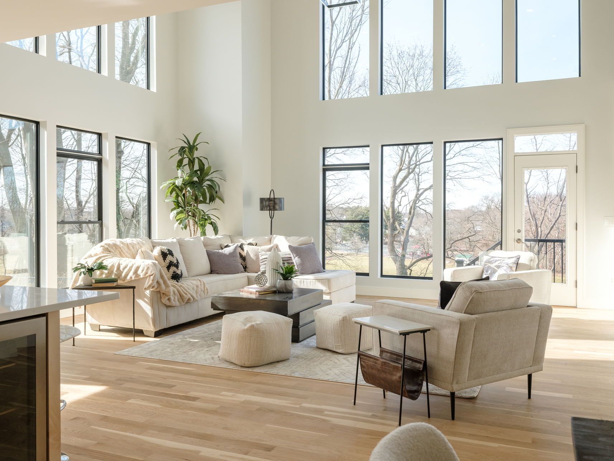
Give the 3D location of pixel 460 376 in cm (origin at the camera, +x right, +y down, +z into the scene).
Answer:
(88, 84, 296)

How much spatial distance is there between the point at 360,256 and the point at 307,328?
10.2 feet

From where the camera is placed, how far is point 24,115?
227 inches

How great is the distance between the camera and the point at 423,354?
312cm

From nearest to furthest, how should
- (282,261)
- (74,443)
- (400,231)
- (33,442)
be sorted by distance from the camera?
(33,442)
(74,443)
(282,261)
(400,231)

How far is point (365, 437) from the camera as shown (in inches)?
111

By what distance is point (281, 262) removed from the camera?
530 cm

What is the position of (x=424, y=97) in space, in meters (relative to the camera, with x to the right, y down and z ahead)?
(1.72, -1.93, 7.50)

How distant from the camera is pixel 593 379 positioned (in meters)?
3.82

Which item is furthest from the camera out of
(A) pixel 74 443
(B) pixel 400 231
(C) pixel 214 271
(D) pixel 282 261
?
(B) pixel 400 231

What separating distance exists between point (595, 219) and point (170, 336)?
5.43 metres

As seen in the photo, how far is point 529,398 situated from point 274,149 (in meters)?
6.05

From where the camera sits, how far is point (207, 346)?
4822mm

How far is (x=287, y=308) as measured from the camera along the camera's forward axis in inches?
187

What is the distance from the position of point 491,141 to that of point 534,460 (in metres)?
5.52

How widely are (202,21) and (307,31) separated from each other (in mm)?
1648

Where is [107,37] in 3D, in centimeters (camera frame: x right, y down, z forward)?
(-263, -254, 691)

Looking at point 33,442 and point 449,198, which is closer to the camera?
point 33,442

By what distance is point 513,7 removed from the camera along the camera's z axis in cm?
710

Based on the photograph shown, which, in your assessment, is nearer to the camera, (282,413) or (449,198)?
(282,413)

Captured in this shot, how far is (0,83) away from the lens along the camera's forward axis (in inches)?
214

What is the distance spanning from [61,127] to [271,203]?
2.91 metres
